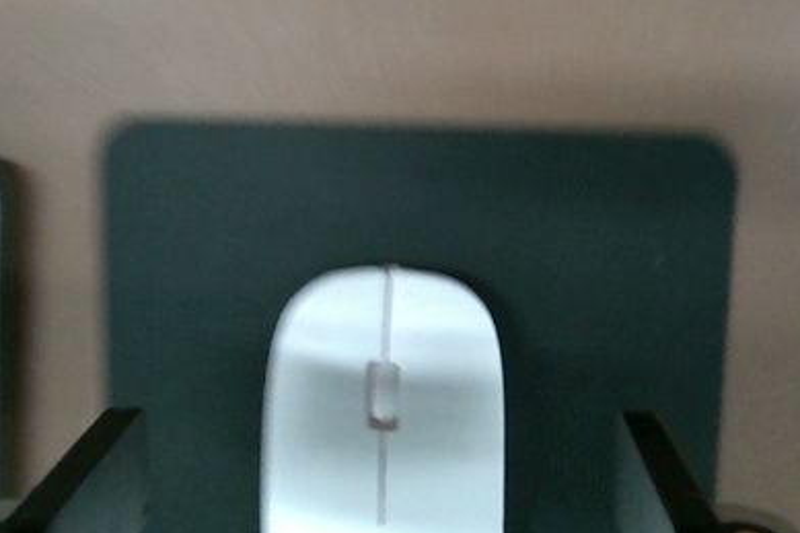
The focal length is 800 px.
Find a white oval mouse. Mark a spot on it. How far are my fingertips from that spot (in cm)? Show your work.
Where the fingertips would meet: pixel (382, 456), depth ≈ 16.4 cm
White oval mouse: pixel (381, 435), depth ≈ 18.8 cm
Forward = object depth - fingertip depth = 18.8 - 16.4 = 2.4 cm
Right of the fingertips ≈ -0.2 cm
Down from the fingertips ≈ 0.4 cm
Total distance = √(forward² + right² + down²) = √(2.4² + (-0.2)² + 0.4²) = 2.4 cm
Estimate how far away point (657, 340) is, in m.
0.201
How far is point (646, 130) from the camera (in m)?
0.198
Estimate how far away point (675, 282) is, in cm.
20.0
